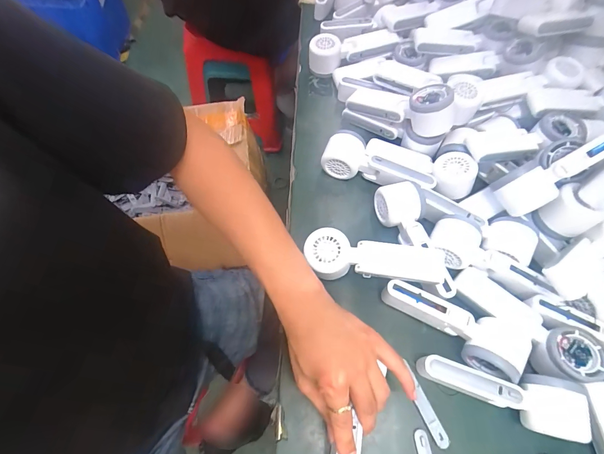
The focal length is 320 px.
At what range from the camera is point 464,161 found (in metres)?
0.440

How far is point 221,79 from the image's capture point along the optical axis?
3.258ft

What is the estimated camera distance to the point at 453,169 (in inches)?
17.33

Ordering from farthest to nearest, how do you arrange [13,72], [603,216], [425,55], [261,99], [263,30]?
[261,99] > [263,30] > [425,55] > [603,216] > [13,72]

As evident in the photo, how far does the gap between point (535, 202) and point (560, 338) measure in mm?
157

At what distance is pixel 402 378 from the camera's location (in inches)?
12.63

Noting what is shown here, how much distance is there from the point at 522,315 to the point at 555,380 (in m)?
0.074

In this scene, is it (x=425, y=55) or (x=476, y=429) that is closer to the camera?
(x=476, y=429)

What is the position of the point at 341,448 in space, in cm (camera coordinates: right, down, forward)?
(3.6, 20.3, 29.2)

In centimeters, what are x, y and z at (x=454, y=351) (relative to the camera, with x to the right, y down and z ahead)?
(18.6, 15.3, 38.9)

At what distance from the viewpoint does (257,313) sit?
61.2 cm

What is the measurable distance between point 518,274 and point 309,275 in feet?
0.880

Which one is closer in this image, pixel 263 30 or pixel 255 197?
pixel 255 197

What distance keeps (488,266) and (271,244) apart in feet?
0.933

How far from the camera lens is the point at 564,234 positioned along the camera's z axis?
0.403 metres

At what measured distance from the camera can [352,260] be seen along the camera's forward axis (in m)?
0.385

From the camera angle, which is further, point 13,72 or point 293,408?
point 293,408

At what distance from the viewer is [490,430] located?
13.96 inches

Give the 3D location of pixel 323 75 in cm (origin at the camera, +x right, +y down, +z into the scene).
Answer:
(3.7, -26.8, 55.6)

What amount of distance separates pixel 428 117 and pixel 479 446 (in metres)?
0.401

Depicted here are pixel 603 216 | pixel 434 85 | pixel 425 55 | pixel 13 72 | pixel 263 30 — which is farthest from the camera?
pixel 263 30

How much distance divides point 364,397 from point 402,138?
37.7 cm

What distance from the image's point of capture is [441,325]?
38.1 cm
